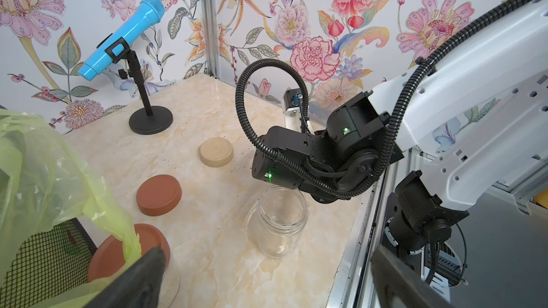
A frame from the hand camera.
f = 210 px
Which side would I find the round beige lid at x=215, y=151 on relative to my fingers, left or right?
Answer:
left
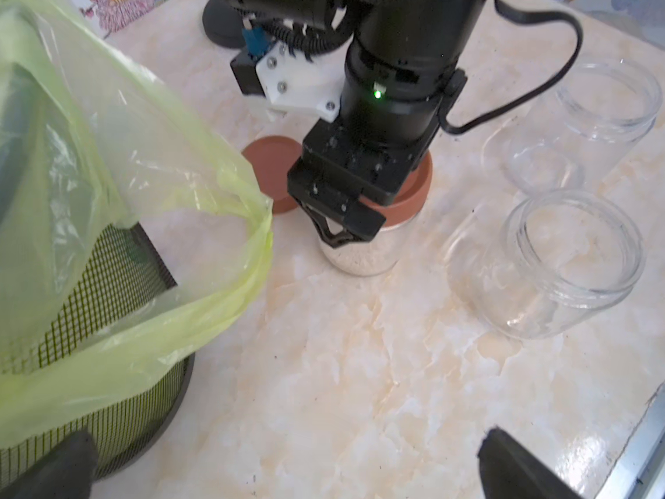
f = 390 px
Which side would I find the jar at x=358, y=258 on relative to my fingers, left or right?
Answer:
right
